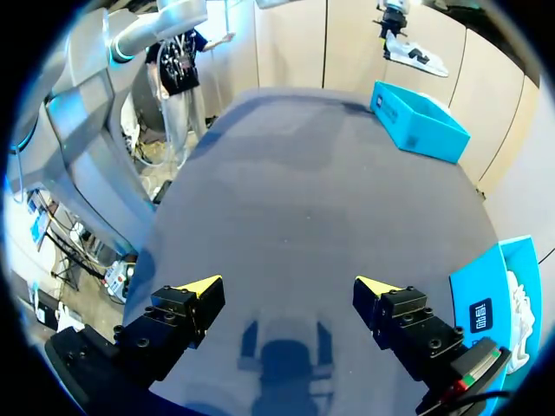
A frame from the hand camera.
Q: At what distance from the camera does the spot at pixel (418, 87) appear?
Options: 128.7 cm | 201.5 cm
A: 128.7 cm
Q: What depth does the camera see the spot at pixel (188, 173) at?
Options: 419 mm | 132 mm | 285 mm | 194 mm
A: 419 mm
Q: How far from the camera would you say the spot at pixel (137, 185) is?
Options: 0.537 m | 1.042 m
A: 0.537 m
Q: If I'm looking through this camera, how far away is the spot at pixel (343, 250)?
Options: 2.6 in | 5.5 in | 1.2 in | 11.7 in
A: 11.7 in
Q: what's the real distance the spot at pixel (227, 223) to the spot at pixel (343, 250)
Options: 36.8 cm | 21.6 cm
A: 21.6 cm
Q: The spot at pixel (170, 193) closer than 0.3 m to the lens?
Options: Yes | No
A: No
